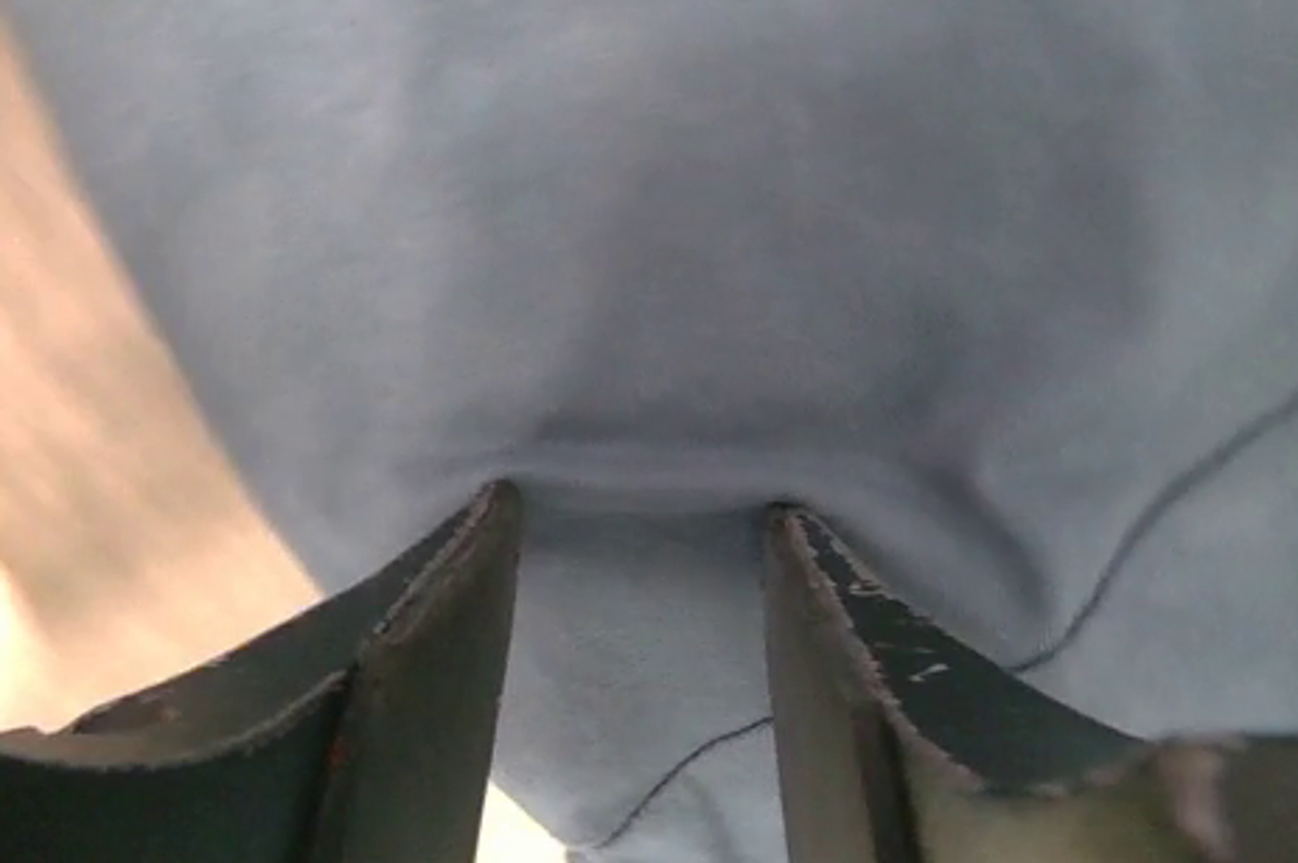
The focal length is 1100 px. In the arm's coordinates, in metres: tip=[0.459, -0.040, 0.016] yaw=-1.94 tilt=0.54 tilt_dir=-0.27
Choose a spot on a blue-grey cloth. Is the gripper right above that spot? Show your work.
Blue-grey cloth: at (1005, 135)
Spot straight below the gripper: (639, 505)
Gap right in the image ≈ 0.044 m
Gap up in the image ≈ 0.051 m
Image right, in the arm's axes = (cos(yaw), sin(yaw)) = (cos(-1.94), sin(-1.94)) = (-0.361, -0.933)
Image up, in the arm's axes = (-sin(yaw), cos(yaw)) = (0.933, -0.361)
Move = gap right * image right + gap up * image up = 0.044 * (-0.361, -0.933) + 0.051 * (0.933, -0.361) = (0.032, -0.059) m
Target = tip + move = (0.459, -0.040) + (0.032, -0.059) = (0.491, -0.099) m
Length of the move = sqrt(0.032^2 + (-0.059)^2) = 0.067 m
Lined up (within 0.02 m)? 0.067 >= 0.02, so no
